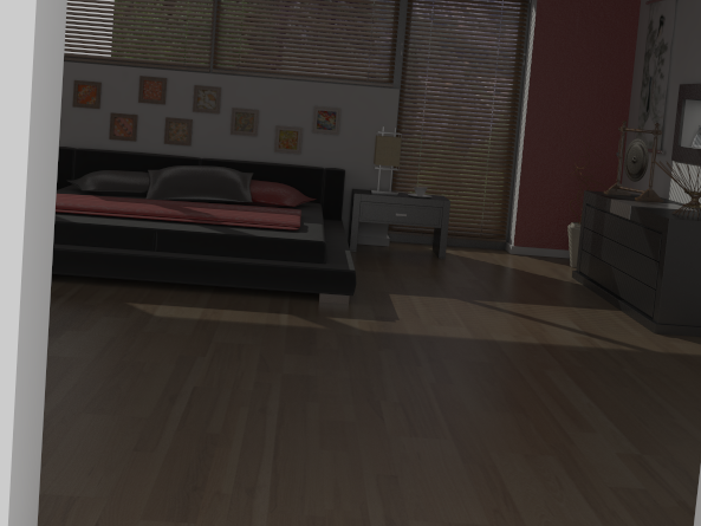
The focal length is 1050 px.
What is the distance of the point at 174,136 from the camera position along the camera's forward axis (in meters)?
7.85

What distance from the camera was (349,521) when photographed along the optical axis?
2.75 metres

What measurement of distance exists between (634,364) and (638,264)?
1.25 m

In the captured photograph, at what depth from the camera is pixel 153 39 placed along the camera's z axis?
26.2 ft

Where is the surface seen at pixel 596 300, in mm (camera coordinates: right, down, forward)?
(1488, 227, 6372)

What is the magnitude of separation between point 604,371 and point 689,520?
167cm

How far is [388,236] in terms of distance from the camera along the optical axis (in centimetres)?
811

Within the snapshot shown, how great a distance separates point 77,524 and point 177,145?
5.52 metres

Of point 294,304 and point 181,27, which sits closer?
point 294,304

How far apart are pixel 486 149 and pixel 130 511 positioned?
603cm

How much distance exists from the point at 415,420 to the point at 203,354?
1.07 m

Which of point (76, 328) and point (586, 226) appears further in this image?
point (586, 226)

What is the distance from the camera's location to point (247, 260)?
18.4 ft

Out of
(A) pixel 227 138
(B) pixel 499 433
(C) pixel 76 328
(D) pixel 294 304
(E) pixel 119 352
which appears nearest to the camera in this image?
(B) pixel 499 433

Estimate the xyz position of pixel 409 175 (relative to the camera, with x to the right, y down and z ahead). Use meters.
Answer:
(0.47, -0.69, 8.25)

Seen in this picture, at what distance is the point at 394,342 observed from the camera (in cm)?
483

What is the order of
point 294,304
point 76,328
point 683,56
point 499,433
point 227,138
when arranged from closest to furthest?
point 499,433
point 76,328
point 294,304
point 683,56
point 227,138

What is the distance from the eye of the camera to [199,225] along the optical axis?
595 cm

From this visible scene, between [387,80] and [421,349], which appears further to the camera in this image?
[387,80]

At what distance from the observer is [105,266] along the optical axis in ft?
18.1

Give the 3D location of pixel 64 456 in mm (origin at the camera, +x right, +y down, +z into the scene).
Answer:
(-818, 552, 3039)

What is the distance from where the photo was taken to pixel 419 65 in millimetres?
8118

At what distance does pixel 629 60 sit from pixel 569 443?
514cm
